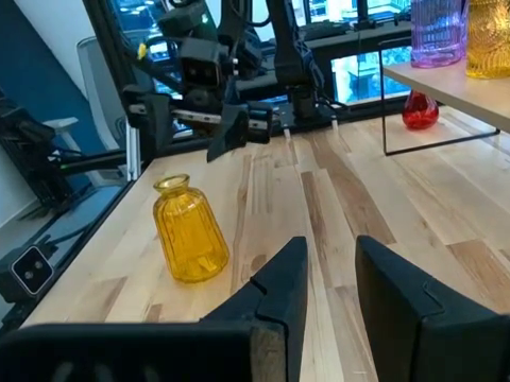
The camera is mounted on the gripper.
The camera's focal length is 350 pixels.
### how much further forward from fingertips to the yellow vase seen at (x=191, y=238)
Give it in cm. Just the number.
21.7

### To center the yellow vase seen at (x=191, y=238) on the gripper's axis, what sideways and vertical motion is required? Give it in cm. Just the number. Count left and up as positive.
[+12.0, -11.2]

